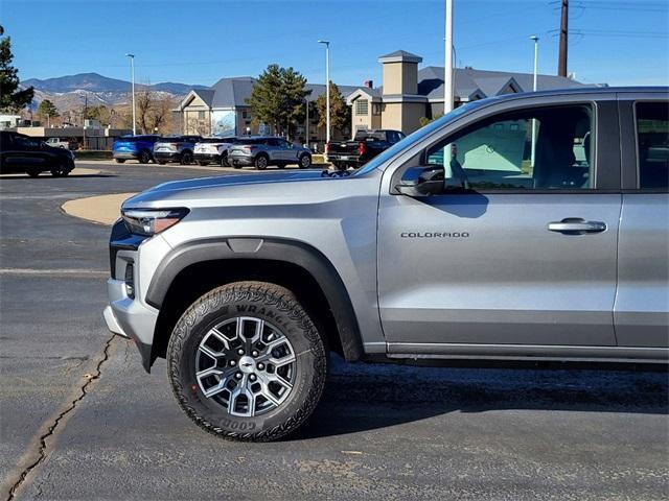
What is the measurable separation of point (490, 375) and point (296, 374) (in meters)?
2.04

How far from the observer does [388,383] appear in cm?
563

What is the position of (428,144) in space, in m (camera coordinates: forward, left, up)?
(4.43, -0.54, 0.61)

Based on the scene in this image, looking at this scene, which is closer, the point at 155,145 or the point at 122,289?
the point at 122,289

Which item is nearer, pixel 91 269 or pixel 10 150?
pixel 91 269

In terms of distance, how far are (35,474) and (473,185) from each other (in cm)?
285

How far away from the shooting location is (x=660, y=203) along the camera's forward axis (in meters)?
4.22

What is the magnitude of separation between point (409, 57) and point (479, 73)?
9.52 m

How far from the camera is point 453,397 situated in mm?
5340

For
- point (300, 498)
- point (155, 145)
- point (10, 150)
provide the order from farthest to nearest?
point (155, 145)
point (10, 150)
point (300, 498)

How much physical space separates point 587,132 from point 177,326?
8.57 ft

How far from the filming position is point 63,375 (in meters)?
5.73

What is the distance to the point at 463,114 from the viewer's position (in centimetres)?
450

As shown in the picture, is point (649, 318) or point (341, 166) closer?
point (649, 318)

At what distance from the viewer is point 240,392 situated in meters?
4.43

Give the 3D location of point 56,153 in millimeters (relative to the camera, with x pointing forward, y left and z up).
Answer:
(29250, 10525, 3667)

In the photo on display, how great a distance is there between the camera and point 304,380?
14.3ft

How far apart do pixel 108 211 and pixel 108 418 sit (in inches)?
492

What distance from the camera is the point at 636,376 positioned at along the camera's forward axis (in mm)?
5875

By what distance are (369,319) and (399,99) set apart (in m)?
65.3

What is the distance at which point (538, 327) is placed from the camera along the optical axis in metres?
4.27

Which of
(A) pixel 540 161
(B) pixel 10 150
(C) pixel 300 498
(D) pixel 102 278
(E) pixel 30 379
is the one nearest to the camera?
(C) pixel 300 498

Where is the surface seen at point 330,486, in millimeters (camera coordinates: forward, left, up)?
(3945, 19, -1211)
